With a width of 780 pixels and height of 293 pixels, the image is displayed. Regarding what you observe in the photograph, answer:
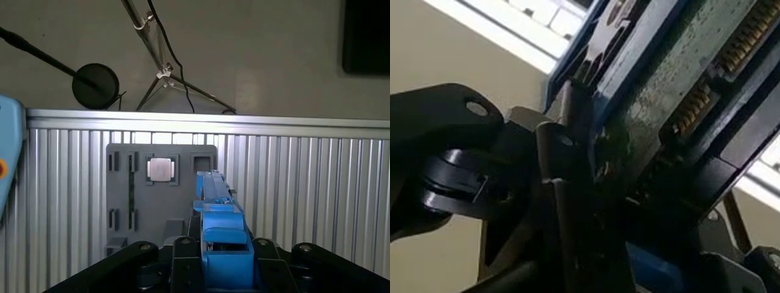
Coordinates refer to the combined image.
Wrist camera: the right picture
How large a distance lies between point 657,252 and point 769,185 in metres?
0.43

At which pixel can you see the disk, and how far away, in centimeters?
(726, 36), 10.4 centimeters

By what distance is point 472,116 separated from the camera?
0.11 metres

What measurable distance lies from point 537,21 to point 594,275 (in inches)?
14.85

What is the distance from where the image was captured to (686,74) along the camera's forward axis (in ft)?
0.36

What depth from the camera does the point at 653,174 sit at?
112 mm

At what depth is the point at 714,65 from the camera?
105 mm

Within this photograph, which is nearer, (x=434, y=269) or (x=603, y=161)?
(x=603, y=161)

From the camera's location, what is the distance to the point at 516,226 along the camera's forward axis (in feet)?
0.37

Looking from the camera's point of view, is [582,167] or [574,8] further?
[574,8]

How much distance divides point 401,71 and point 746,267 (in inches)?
52.09

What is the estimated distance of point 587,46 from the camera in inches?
7.19

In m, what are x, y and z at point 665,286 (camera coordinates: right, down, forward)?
(0.017, 0.030, 0.110)

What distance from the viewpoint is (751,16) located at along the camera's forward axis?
0.10m

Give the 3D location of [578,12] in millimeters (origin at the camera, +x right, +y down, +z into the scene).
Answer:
(-5, -106, 416)

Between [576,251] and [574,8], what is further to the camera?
[574,8]

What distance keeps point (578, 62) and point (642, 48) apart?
0.190 feet

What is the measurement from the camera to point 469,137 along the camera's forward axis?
105mm
